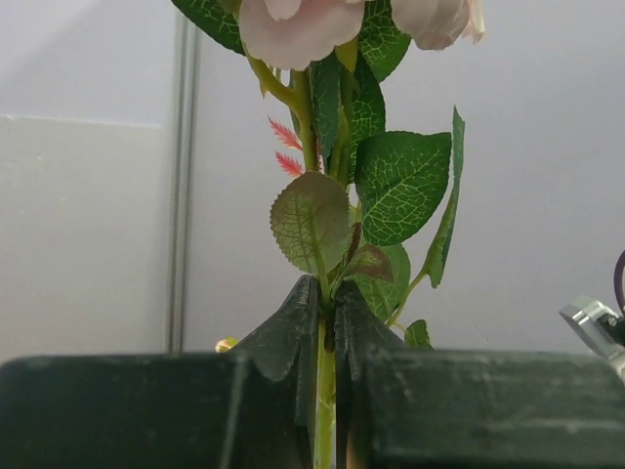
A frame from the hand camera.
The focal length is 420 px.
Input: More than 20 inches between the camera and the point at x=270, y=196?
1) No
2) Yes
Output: 2)
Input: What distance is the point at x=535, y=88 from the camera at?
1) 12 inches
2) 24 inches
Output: 2)
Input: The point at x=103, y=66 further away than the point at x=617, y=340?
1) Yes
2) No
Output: 1)
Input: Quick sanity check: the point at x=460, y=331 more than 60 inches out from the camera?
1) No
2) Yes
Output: 1)
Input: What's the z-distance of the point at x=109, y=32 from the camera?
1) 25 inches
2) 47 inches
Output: 1)
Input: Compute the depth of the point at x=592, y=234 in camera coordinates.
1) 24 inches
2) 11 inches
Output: 1)
